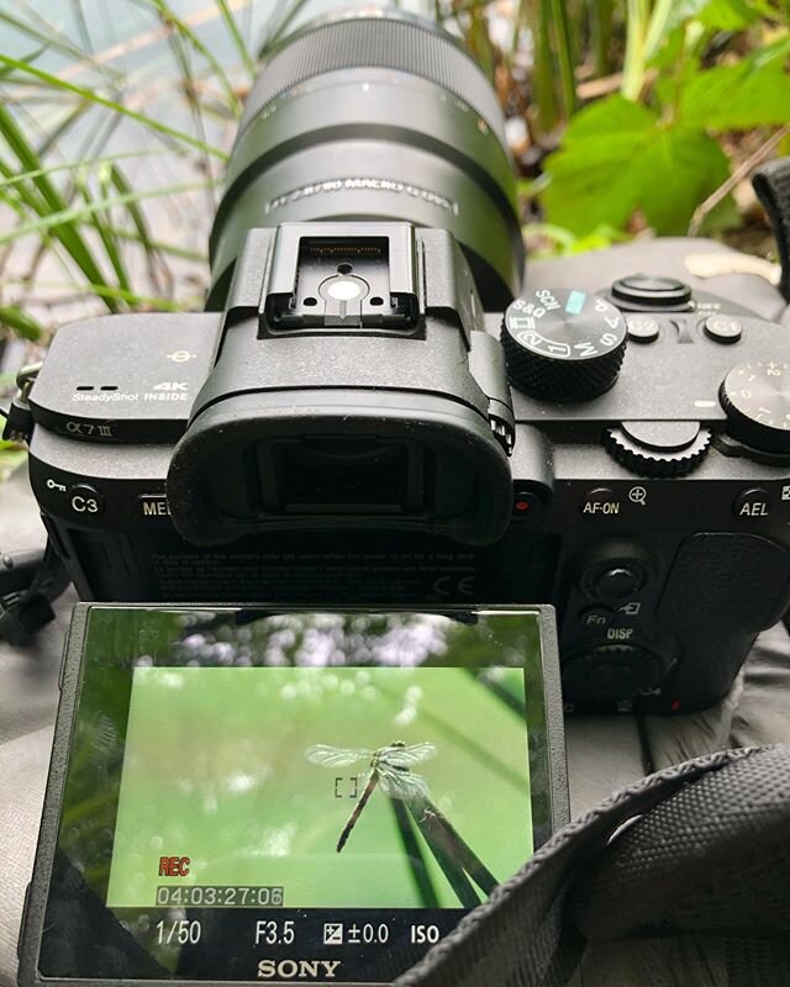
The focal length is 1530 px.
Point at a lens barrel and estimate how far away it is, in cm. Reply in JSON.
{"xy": [375, 146], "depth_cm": 41.5}
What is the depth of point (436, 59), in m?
0.453
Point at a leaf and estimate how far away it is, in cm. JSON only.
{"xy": [628, 169], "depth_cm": 54.2}
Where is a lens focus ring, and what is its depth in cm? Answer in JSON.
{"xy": [375, 53], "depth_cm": 44.7}
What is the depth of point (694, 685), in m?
0.389
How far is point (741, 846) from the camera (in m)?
0.313
